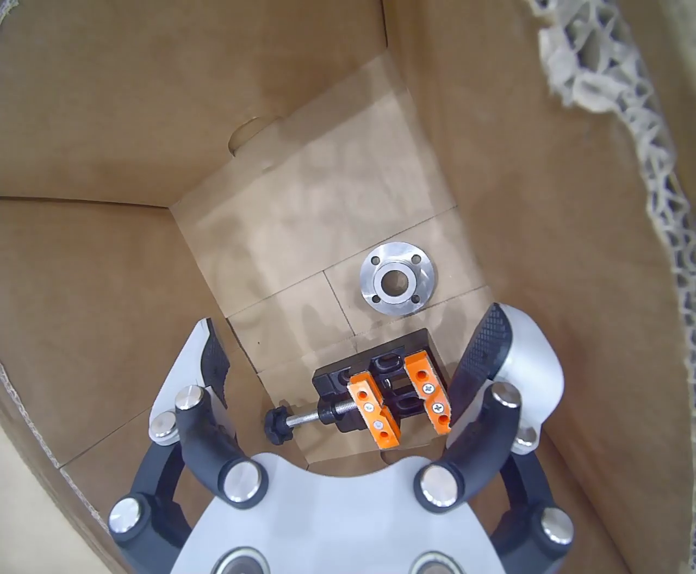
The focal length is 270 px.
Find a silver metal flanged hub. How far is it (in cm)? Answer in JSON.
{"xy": [397, 274], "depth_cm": 21.0}
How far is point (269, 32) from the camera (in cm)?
12.4
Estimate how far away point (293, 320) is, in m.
0.244
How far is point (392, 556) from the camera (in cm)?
6.1
